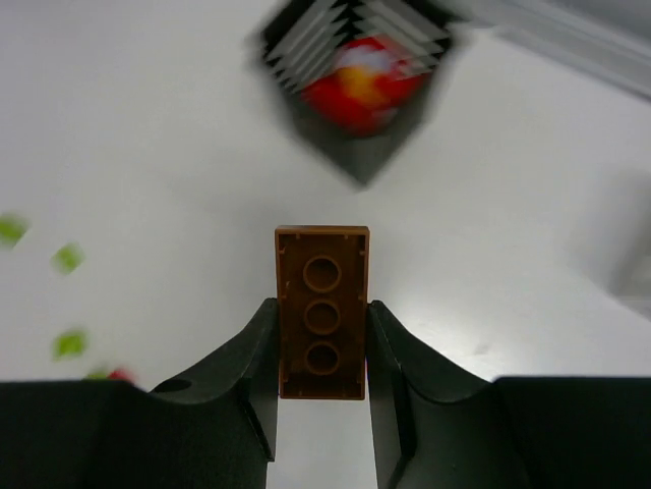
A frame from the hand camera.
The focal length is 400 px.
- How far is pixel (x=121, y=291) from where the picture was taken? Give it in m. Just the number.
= 0.302
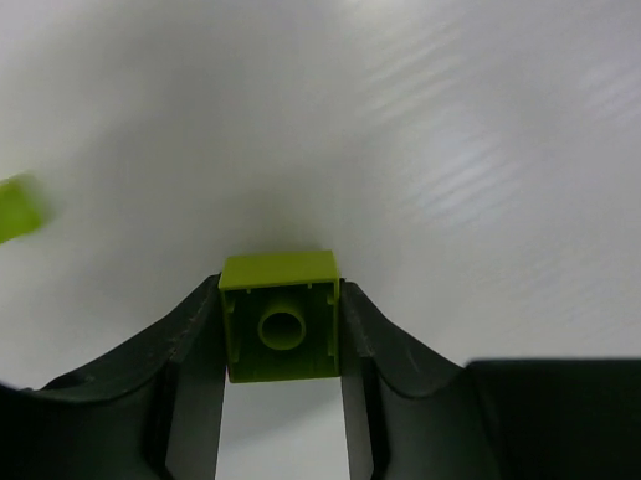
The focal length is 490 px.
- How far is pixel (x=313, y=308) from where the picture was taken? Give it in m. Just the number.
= 0.136
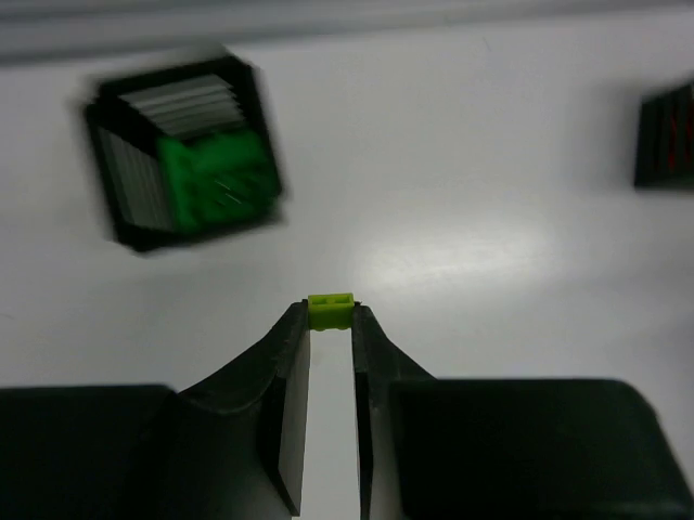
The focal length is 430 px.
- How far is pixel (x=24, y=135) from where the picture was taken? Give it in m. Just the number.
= 0.300
